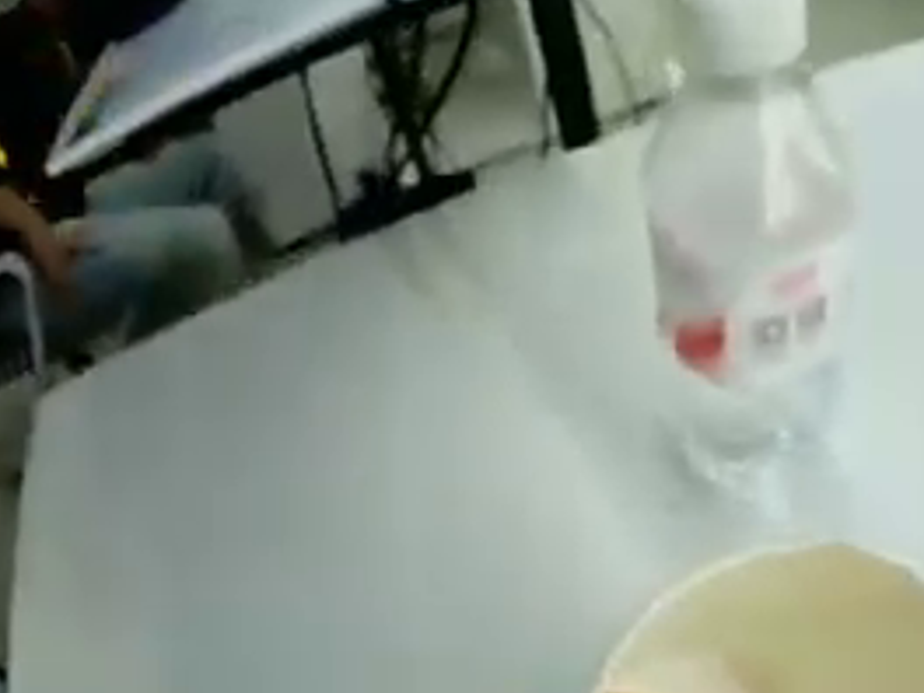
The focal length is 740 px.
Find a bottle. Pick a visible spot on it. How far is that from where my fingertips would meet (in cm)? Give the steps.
Where the fingertips would meet: at (624, 652), depth ≈ 12.8 cm
Bottle: at (747, 176), depth ≈ 17.4 cm
Forward = object depth - fingertip depth = 17.4 - 12.8 = 4.6 cm
Right of the fingertips ≈ 3.4 cm
Down from the fingertips ≈ -9.8 cm
Total distance = sqrt(forward^2 + right^2 + down^2) = sqrt(4.6^2 + 3.4^2 + (-9.8)^2) = 11.3 cm
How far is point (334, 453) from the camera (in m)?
0.312
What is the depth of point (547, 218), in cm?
40.6
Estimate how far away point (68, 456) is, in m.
0.343
